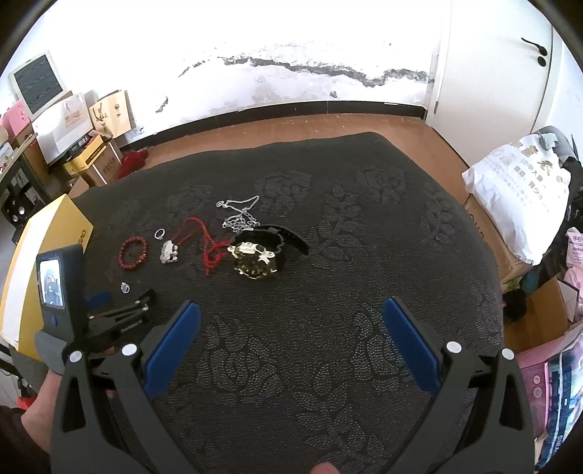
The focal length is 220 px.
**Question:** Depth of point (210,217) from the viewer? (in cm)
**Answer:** around 31.8cm

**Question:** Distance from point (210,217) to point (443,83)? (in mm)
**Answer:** around 1697mm

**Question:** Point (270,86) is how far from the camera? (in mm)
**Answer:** around 1230mm

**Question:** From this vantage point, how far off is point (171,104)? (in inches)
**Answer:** around 47.0in

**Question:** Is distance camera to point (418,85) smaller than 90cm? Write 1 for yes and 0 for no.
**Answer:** 0

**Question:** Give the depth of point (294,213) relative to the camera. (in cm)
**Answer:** around 31.0cm

